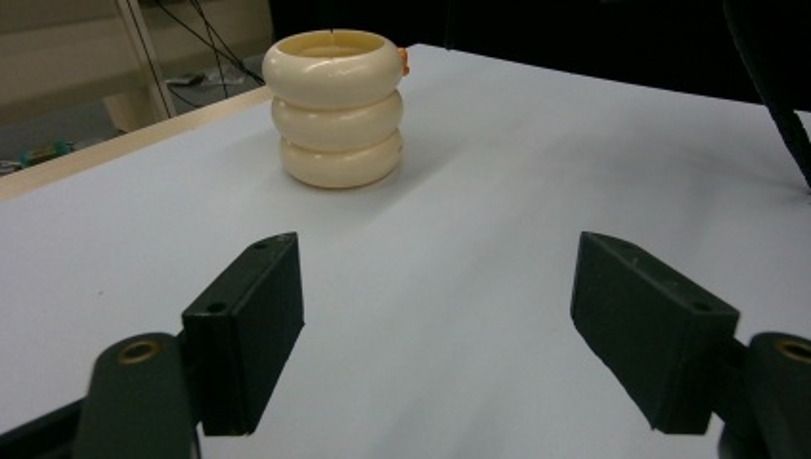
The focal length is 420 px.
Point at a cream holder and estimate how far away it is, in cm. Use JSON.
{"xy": [333, 71], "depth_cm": 27.2}
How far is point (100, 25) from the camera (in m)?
1.202
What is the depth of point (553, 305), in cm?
24.2
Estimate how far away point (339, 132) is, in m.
0.294
